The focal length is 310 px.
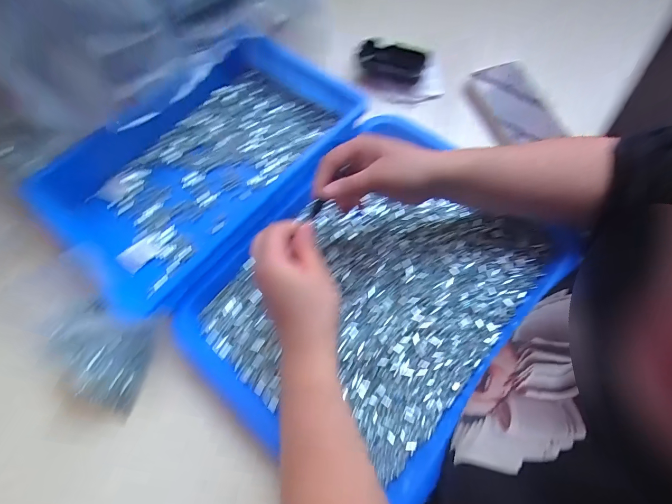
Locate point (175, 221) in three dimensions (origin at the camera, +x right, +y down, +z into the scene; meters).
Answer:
(-0.210, -0.040, 0.411)

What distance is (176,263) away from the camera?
38.6 cm

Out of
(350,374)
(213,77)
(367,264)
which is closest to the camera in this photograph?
(350,374)

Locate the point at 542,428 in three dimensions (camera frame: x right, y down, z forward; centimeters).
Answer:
(13.9, 11.9, 21.3)

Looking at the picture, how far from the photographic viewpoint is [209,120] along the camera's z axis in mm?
467

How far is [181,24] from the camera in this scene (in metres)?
0.427

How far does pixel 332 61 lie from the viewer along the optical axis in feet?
2.038

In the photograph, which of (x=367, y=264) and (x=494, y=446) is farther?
(x=367, y=264)

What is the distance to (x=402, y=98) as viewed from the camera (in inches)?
18.68

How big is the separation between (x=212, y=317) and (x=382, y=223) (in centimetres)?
22.6

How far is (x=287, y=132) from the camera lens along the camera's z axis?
45.0 centimetres

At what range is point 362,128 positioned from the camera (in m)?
0.415

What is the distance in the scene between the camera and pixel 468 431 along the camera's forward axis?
0.240 metres

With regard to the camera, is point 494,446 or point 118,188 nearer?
point 494,446

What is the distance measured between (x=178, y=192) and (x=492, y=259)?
0.406 m

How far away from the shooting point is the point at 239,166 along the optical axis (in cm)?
43.5

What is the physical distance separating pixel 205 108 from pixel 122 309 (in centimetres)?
30.8

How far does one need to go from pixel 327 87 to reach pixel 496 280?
0.319 m

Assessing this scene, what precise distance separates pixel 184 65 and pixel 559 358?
0.550 meters

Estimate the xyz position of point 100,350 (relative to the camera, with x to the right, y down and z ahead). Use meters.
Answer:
(-0.256, 0.107, 0.341)

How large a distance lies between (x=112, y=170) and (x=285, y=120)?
0.246m

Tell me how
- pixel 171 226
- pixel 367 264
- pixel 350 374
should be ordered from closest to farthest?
pixel 350 374 < pixel 367 264 < pixel 171 226

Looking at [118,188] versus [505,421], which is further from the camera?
[118,188]
